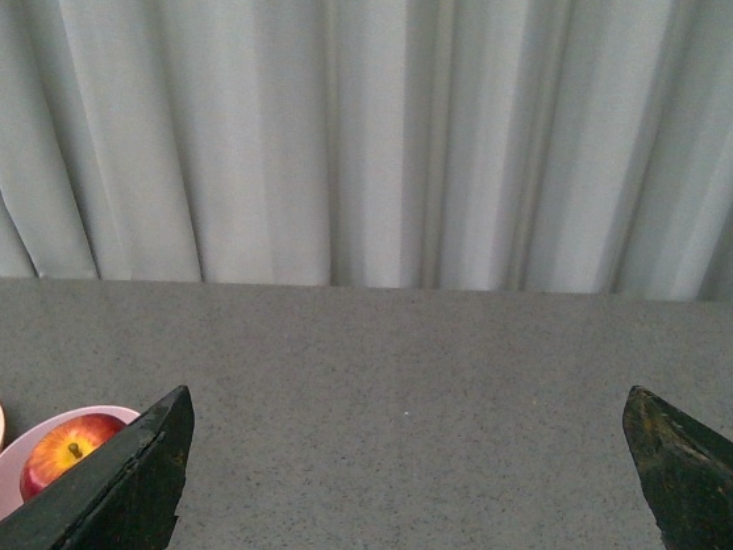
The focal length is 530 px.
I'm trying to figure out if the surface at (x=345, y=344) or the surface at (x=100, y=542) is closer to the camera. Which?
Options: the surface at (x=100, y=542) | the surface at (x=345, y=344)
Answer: the surface at (x=100, y=542)
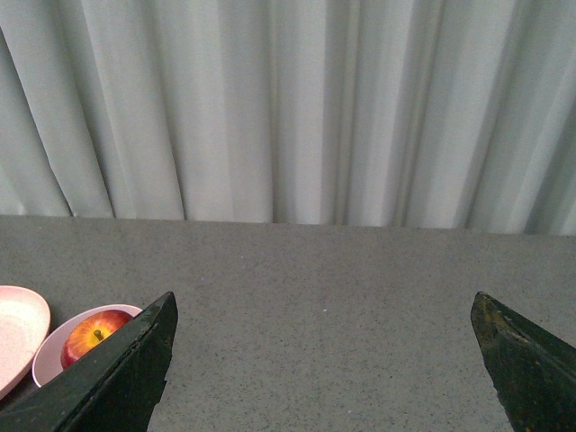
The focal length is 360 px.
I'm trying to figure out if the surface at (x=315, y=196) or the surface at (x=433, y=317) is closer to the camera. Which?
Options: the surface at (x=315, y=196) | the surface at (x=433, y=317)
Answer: the surface at (x=433, y=317)
